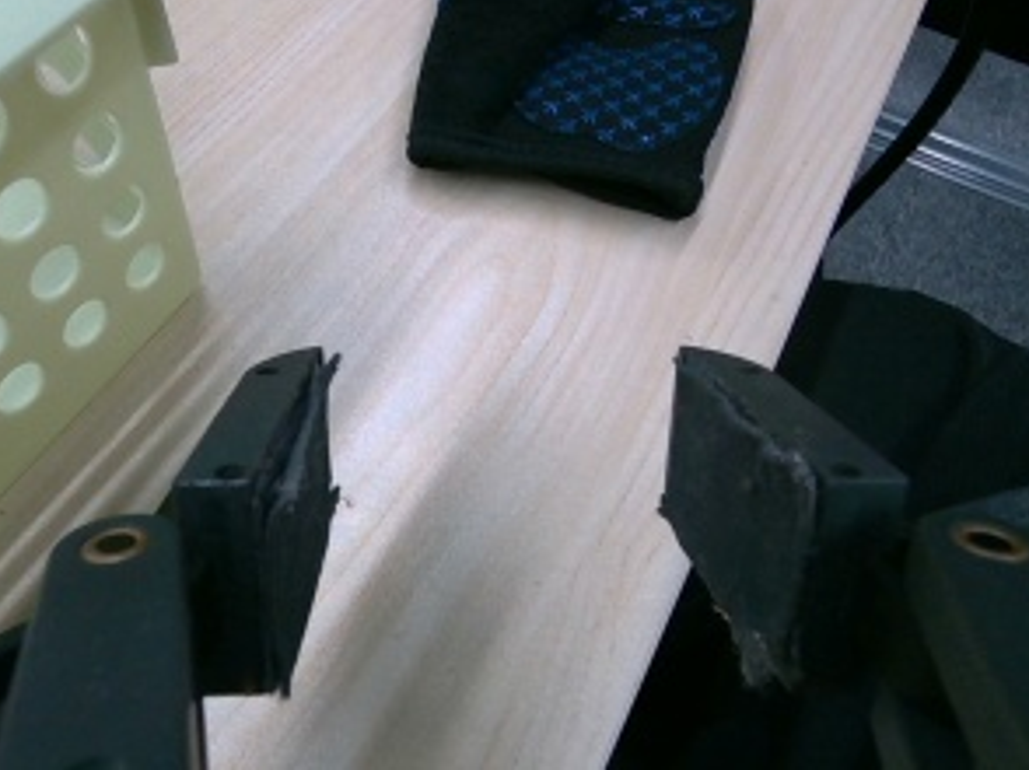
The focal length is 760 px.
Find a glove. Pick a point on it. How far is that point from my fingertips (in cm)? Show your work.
Where the fingertips would meet: at (506, 400), depth ≈ 11.4 cm
Glove: at (593, 26), depth ≈ 20.6 cm
Forward = object depth − fingertip depth = 20.6 − 11.4 = 9.2 cm
Right of the fingertips ≈ 3.2 cm
Down from the fingertips ≈ -9.6 cm
Straight-line distance = √(forward² + right² + down²) = √(9.2² + 3.2² + (-9.6)²) = 13.7 cm
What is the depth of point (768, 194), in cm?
18.7
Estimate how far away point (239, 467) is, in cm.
7.2
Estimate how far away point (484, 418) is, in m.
0.152
